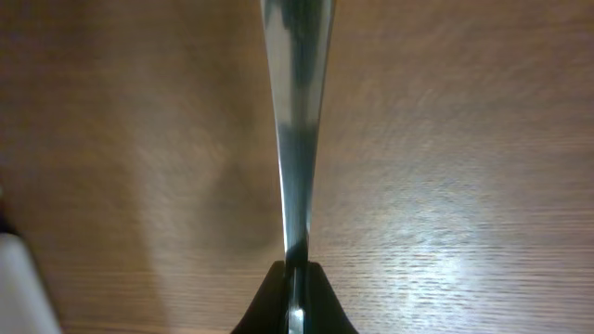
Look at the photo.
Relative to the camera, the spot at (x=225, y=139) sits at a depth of 5 inches.
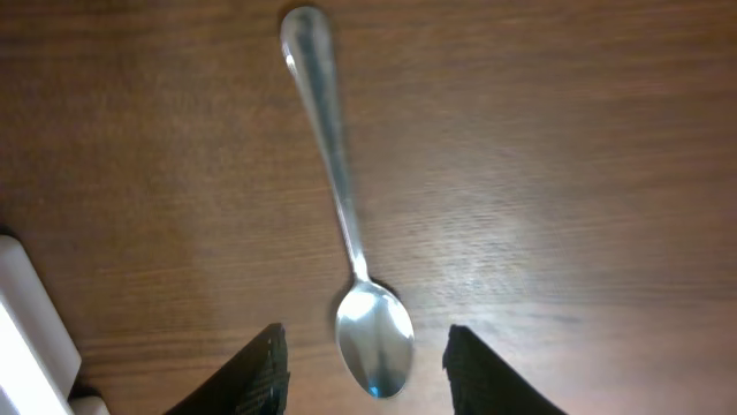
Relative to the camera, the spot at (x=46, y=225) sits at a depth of 7 inches.
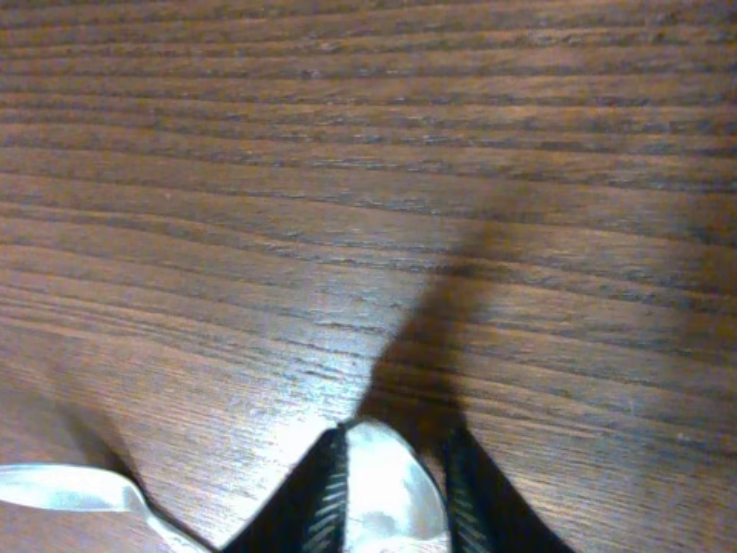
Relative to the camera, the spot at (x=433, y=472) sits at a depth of 4 inches.
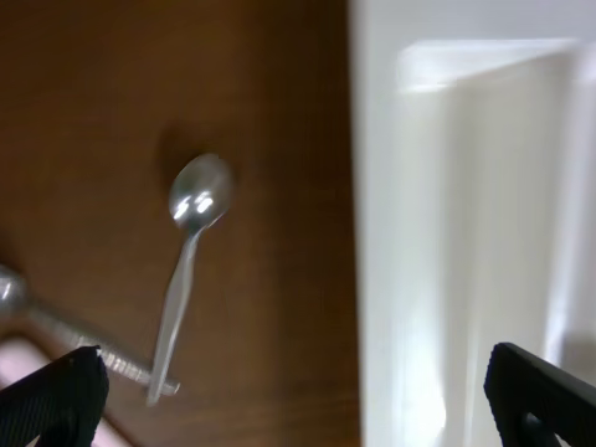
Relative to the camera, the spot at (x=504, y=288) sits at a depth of 9 inches.
